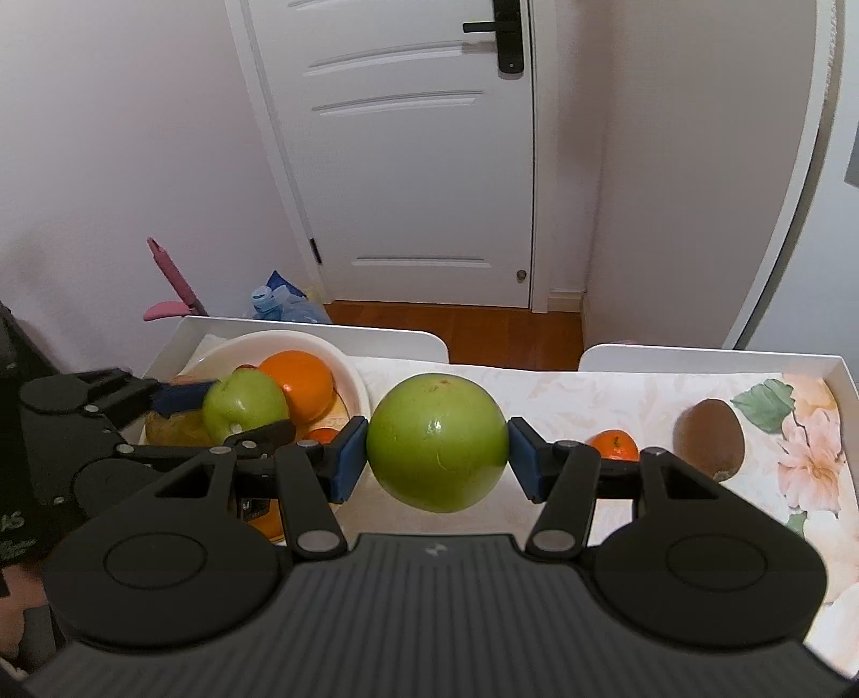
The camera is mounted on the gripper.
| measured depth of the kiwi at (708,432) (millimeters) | 217 |
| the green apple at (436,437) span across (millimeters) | 46 |
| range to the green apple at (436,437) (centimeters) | 11 |
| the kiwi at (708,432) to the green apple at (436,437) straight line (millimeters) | 214 |
